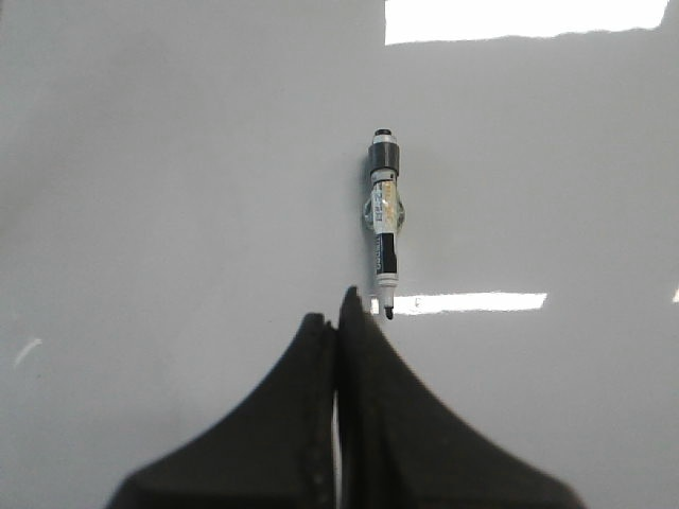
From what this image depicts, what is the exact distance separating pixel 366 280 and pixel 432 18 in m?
0.211

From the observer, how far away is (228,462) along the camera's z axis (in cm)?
6.2

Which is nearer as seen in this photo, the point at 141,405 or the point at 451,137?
the point at 141,405

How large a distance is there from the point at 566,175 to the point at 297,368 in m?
0.342

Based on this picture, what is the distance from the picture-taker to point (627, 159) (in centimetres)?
38.6

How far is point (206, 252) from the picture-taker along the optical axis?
37.5 cm

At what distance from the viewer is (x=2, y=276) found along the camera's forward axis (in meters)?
0.371

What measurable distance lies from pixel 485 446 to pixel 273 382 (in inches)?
1.46

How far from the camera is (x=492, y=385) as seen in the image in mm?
359

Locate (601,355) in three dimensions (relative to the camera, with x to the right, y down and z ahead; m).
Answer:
(0.180, 0.086, 0.362)

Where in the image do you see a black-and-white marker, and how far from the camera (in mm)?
[384,217], 352 mm

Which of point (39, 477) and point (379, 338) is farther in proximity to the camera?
point (39, 477)

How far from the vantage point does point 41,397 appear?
35.8 cm

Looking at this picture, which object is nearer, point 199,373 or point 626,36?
point 199,373

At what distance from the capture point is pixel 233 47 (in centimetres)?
40.3

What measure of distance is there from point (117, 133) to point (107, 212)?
0.060 m

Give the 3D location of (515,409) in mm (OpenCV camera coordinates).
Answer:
(119, 122, 356)

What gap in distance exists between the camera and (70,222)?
14.87 inches
